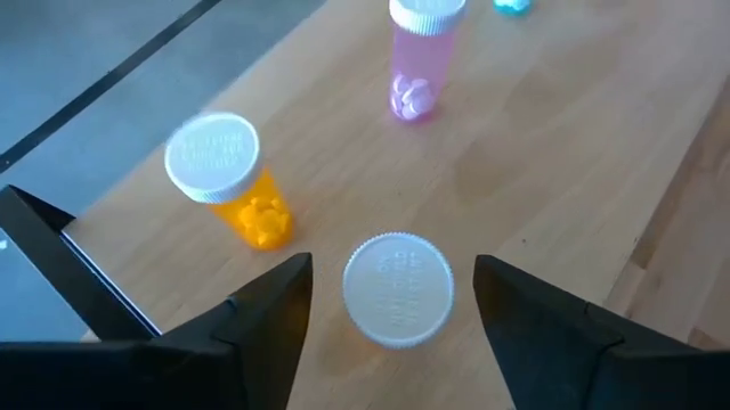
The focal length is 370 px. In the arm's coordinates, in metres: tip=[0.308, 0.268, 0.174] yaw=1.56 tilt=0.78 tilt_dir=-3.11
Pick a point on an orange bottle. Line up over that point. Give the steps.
Orange bottle: at (235, 188)
Going straight down, the gripper lands at: (401, 272)
Gap right in the image ≈ -0.045 m
Gap up in the image ≈ 0.019 m
Image right, in the arm's axes = (cos(yaw), sin(yaw)) = (cos(1.56), sin(1.56)) = (0.011, 1.000)
Image up, in the arm's axes = (-sin(yaw), cos(yaw)) = (-1.000, 0.011)
Move = gap right × image right + gap up × image up = -0.045 × (0.011, 1.000) + 0.019 × (-1.000, 0.011) = (-0.019, -0.045) m
Target = tip + move = (0.308, 0.268) + (-0.019, -0.045) = (0.289, 0.223) m
Distance to move = √((-0.019)² + (-0.045)²) = 0.049 m
Lined up before the move (within 0.02 m)? 0.049 ≥ 0.02, so no
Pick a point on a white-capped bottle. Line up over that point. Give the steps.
White-capped bottle: at (397, 288)
Going straight down, the gripper lands at: (401, 272)
Gap right in the image ≈ -0.002 m
Gap up in the image ≈ -0.010 m
Image right, in the arm's axes = (cos(yaw), sin(yaw)) = (cos(1.56), sin(1.56)) = (0.011, 1.000)
Image up, in the arm's axes = (-sin(yaw), cos(yaw)) = (-1.000, 0.011)
Move = gap right × image right + gap up × image up = -0.002 × (0.011, 1.000) + (-0.010) × (-1.000, 0.011) = (0.010, -0.002) m
Target = tip + move = (0.308, 0.268) + (0.010, -0.002) = (0.318, 0.266) m
Distance to move = √(0.010² + (-0.002)²) = 0.010 m
Lined up before the move (within 0.02 m)? 0.010 < 0.02, so yes
